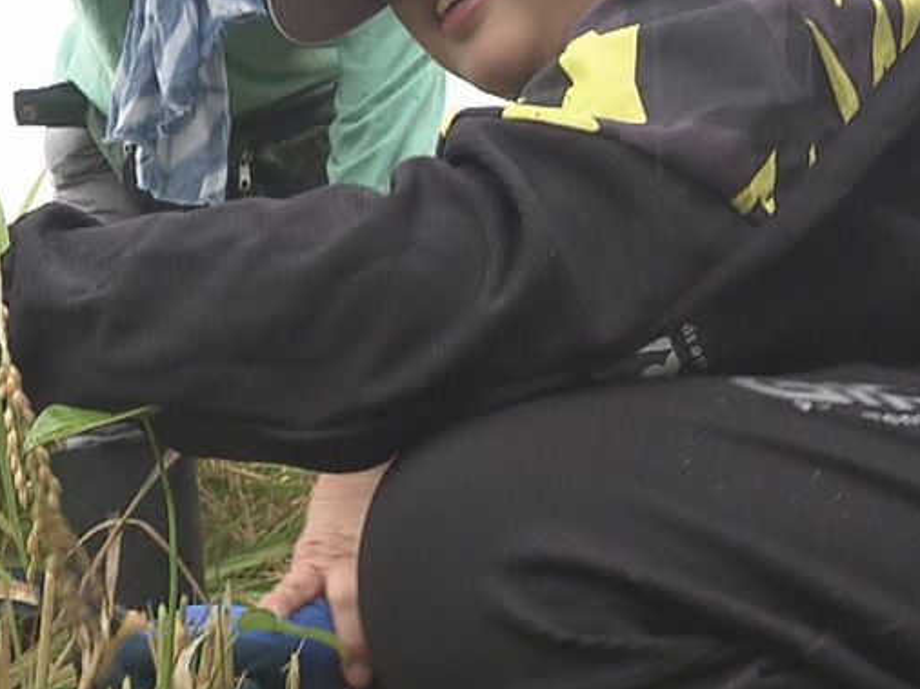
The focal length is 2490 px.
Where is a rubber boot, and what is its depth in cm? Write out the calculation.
Location: (133, 513)
Edge pixels: (88, 431), (180, 600)
Size in the image = √((180 - 88)² + (600 - 431)²) = 192 px
True size ≈ 17.9 cm
Depth = focal length × true size / size in the image = 2490 × 17.9 / 192 = 232.1 cm
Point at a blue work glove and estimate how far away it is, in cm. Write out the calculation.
Location: (251, 655)
Edge pixels: (119, 651), (340, 662)
Size in the image = √((340 - 119)² + (662 - 651)²) = 221 px
True size ≈ 16.1 cm
Depth = focal length × true size / size in the image = 2490 × 16.1 / 221 = 181.4 cm
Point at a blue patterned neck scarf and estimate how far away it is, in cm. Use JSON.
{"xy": [191, 2], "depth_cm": 229.7}
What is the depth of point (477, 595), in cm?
152.9
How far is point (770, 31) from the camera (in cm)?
151.7
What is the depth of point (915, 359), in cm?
161.2
